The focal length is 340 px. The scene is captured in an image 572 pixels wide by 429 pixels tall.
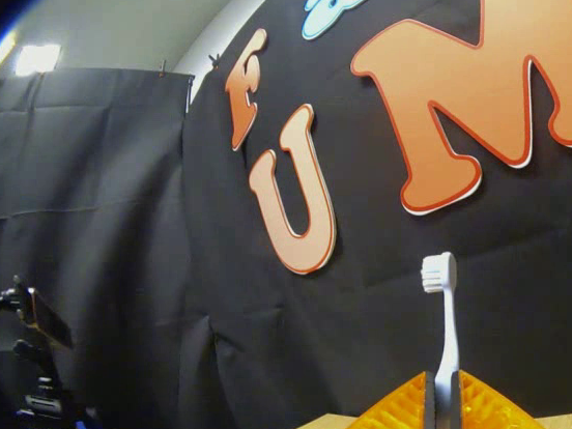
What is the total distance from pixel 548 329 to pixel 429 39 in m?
0.45

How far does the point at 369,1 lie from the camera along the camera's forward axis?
45.9cm

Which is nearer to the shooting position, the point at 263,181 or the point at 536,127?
the point at 536,127

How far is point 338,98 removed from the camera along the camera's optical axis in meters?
0.51

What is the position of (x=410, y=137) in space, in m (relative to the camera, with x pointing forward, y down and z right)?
(0.395, -0.115, 0.154)

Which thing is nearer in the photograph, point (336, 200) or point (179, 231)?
point (336, 200)

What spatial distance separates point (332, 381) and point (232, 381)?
0.37 meters

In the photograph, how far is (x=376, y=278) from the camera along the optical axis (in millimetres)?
469

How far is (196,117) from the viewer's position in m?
1.07

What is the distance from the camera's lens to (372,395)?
509 millimetres

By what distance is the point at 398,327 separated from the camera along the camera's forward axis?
444mm

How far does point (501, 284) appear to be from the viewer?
12.16 inches

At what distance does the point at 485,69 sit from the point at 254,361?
82.5 centimetres

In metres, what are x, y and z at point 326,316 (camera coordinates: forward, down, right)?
(0.577, 0.207, 0.065)

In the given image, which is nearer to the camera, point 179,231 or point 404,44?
point 404,44

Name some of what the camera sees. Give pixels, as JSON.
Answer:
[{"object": "toothbrush", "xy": [447, 334]}]

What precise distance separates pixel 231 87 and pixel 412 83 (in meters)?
0.66

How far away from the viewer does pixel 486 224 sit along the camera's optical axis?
1.049ft
